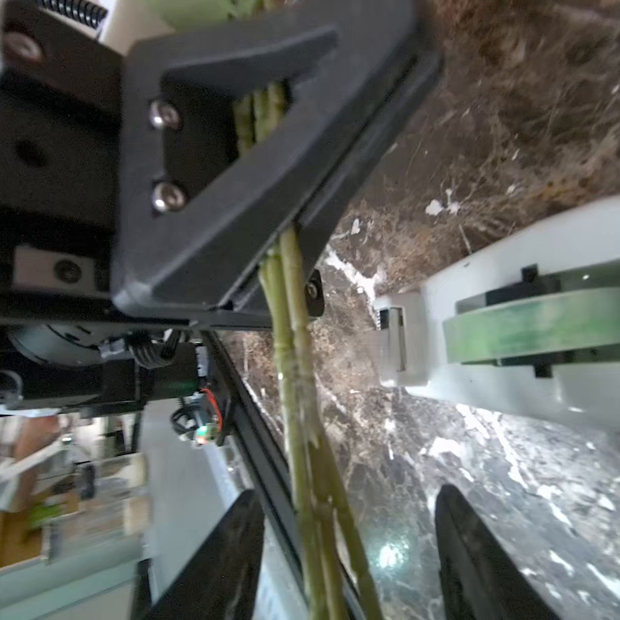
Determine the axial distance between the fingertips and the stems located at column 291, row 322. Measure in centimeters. Roughly 0.8 cm
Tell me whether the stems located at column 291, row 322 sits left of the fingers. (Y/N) Y
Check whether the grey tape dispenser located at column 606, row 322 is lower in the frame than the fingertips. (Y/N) N
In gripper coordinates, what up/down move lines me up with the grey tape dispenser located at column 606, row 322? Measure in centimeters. 5.1 cm up
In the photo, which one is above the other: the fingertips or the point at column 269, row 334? The point at column 269, row 334
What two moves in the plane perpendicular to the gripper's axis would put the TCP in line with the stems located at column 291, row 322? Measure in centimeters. 1.4 cm left, then 4.9 cm up
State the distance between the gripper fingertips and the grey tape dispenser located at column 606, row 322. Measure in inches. Roughly 3.0 in
